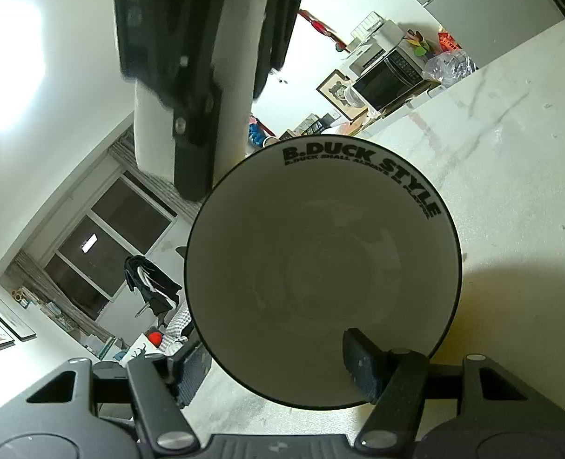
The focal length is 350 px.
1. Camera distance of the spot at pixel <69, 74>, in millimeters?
~2849 mm.
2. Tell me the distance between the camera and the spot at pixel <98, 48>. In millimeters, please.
~2939 mm.
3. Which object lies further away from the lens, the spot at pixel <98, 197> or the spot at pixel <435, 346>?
The spot at pixel <98, 197>.
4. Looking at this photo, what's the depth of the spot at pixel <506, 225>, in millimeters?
~136 mm.
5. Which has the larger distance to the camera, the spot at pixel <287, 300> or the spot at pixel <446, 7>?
The spot at pixel <446, 7>.
